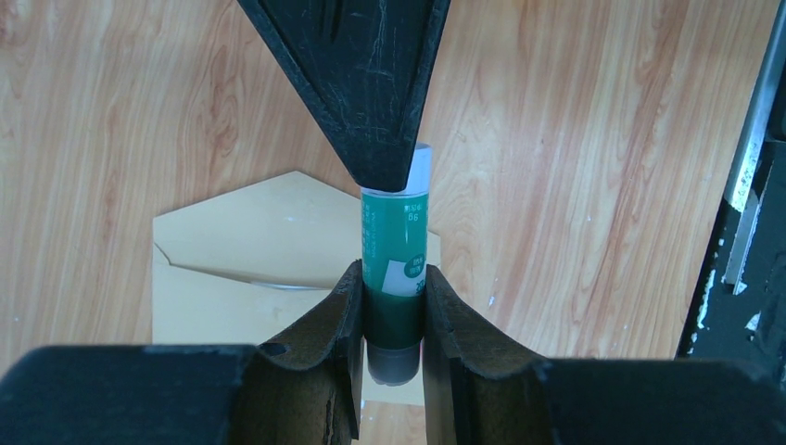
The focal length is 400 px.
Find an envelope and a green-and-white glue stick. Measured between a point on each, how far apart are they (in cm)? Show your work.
Envelope: pixel (258, 247), depth ≈ 30.1 cm
Green-and-white glue stick: pixel (394, 210), depth ≈ 10.6 cm
Difference across the image ≈ 10.7 cm
Depth difference = 30.1 - 10.6 = 19.5 cm
Straight-line distance = √(difference across the image² + depth difference²) = √(10.7² + 19.5²) = 22.2 cm
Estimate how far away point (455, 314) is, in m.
0.095
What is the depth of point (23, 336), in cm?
32.2
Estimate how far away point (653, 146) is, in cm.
28.0
